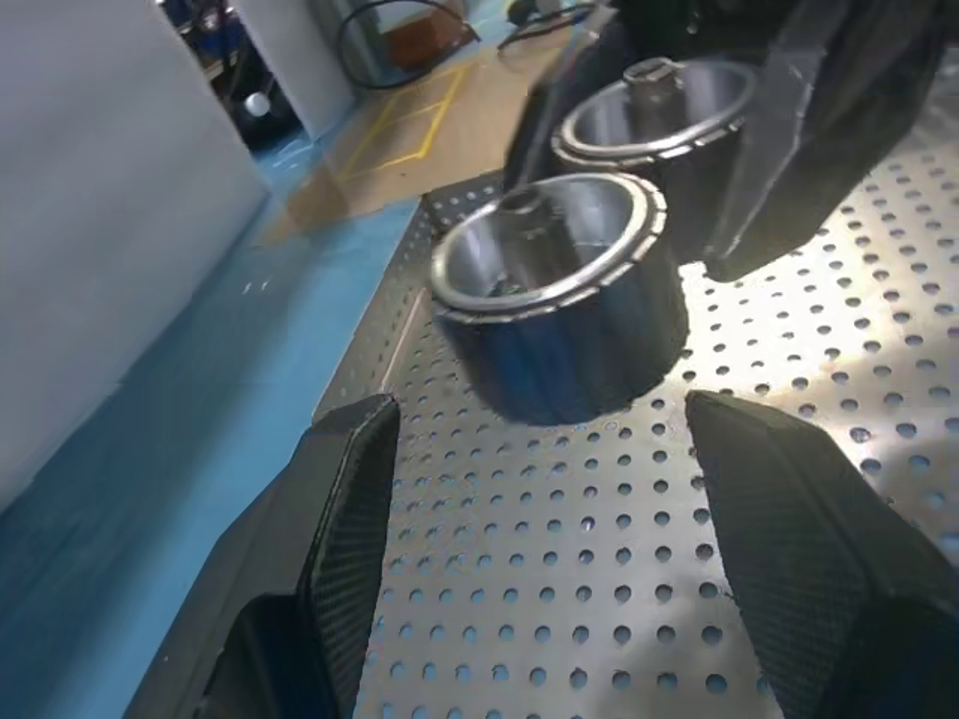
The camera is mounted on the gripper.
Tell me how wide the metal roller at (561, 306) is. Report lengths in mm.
37 mm

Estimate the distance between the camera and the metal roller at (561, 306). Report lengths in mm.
82 mm

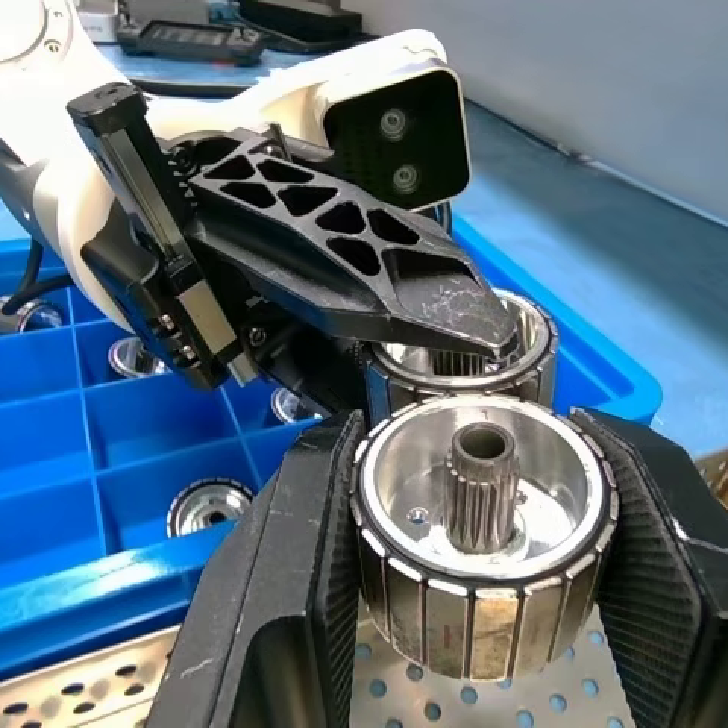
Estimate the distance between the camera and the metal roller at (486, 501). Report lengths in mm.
72 mm

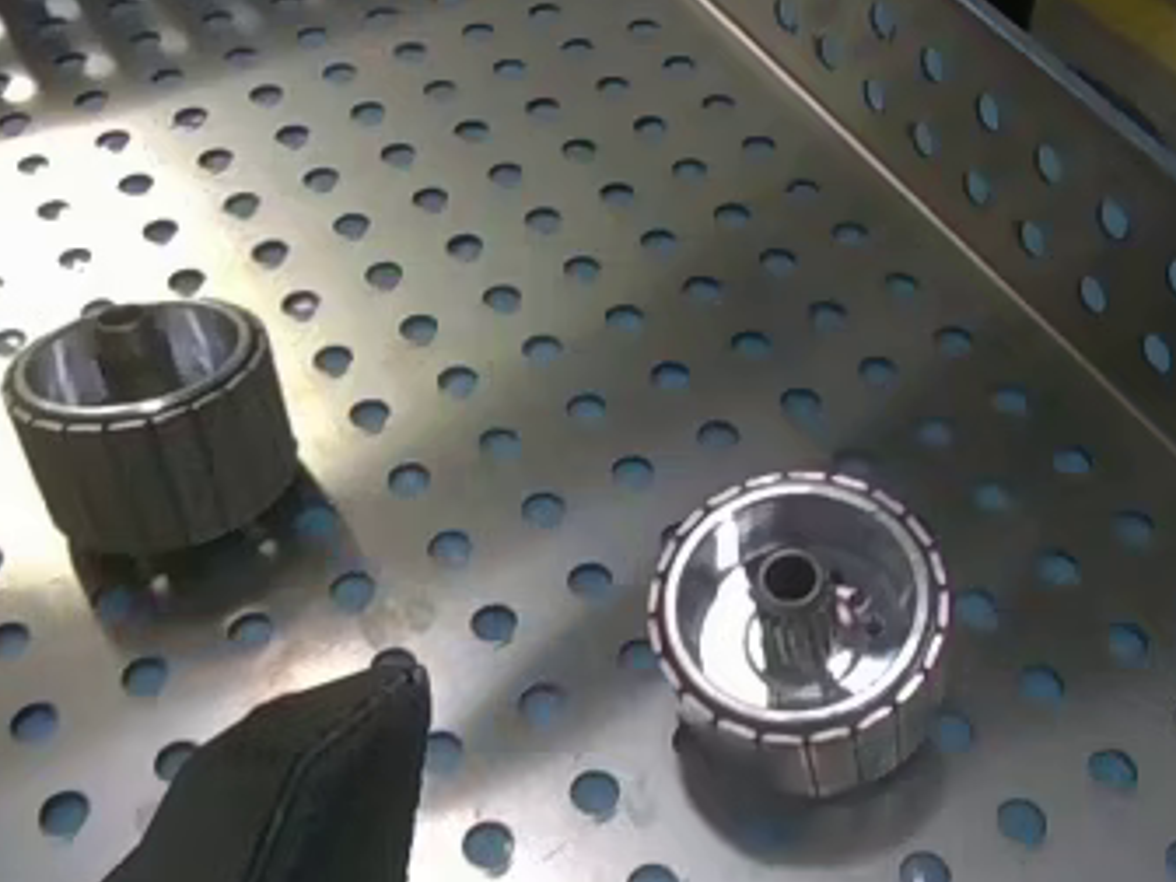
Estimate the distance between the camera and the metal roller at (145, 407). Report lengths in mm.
178 mm

